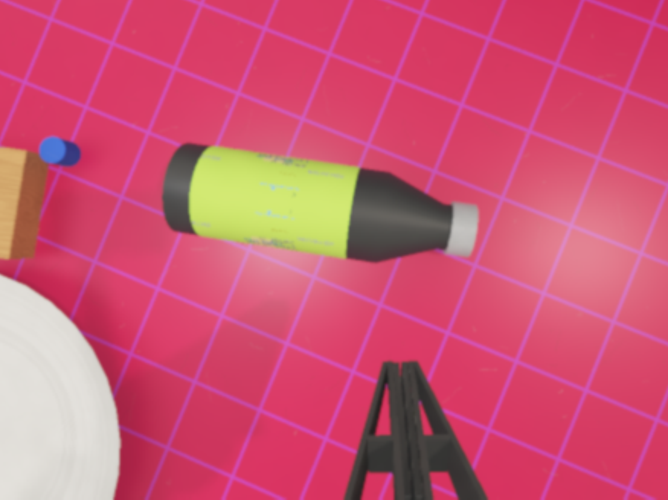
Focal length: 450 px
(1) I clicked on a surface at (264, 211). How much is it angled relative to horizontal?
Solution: 16°
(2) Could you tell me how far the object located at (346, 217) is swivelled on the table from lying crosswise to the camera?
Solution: 9°
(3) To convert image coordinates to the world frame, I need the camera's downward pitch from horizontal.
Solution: 83°
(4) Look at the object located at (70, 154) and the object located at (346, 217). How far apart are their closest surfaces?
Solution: 8.3 cm
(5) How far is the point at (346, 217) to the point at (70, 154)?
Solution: 18.7 cm
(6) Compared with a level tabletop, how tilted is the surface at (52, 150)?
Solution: 0°
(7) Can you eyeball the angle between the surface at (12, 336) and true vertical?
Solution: 70°
